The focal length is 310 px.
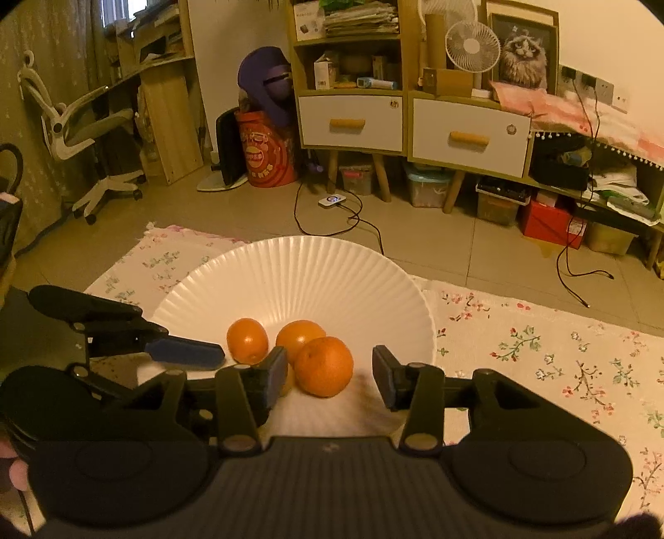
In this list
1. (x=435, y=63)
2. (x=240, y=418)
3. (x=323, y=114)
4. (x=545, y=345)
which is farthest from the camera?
(x=323, y=114)

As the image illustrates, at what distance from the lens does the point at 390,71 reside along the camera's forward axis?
856mm

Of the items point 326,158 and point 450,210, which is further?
point 326,158

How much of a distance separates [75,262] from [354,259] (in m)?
1.426

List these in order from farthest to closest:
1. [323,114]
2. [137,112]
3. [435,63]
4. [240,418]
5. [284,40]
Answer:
[137,112], [284,40], [323,114], [435,63], [240,418]

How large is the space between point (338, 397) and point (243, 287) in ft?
0.433

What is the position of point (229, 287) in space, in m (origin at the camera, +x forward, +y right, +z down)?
(0.264, -0.088, 0.006)

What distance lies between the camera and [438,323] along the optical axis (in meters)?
0.242

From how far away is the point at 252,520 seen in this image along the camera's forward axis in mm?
35

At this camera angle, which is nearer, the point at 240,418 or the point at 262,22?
the point at 240,418

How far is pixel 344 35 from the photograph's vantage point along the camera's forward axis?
0.729 meters

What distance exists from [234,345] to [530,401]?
0.632 feet

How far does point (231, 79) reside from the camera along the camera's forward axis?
1.274m

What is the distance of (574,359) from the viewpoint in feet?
0.640

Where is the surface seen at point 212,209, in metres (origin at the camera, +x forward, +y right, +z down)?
(1.206, -0.489, -0.302)

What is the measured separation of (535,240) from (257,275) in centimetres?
96.4

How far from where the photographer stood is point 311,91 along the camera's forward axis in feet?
2.960

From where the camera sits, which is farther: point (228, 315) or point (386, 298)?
point (228, 315)

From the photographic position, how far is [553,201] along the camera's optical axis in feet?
2.559

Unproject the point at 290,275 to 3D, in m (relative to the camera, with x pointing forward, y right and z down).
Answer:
(0.273, -0.035, -0.006)

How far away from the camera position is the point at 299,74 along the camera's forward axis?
903mm

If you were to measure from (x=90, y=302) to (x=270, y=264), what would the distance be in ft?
0.530

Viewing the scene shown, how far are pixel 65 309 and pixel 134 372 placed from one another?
118mm
